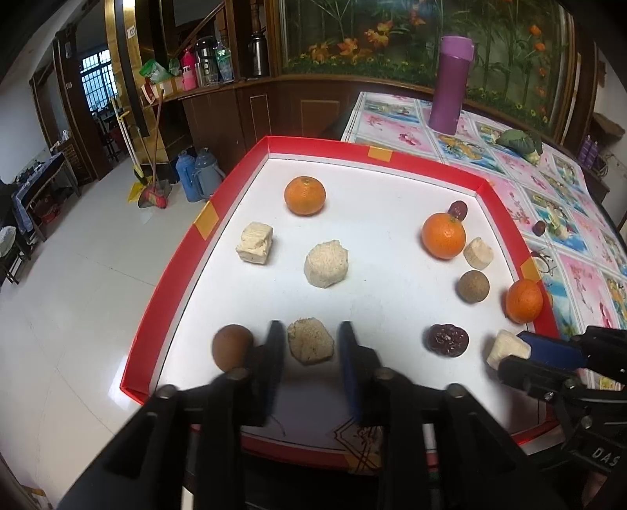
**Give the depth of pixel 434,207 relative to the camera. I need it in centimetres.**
21.3 centimetres

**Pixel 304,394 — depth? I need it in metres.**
0.112 metres

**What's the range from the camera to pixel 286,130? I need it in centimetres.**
135.3 centimetres

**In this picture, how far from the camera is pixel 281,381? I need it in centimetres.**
11.5 centimetres

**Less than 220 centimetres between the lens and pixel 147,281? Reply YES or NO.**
YES

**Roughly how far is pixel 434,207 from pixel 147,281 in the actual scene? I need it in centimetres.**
140.3 centimetres

